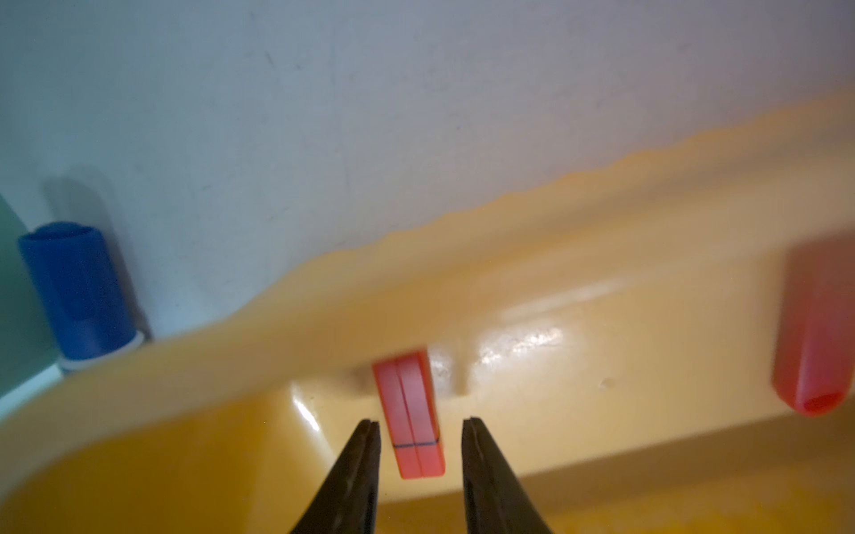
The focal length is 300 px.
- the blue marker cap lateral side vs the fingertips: left
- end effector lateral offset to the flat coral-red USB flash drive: left: 0.4 cm
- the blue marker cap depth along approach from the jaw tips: 0.7 cm
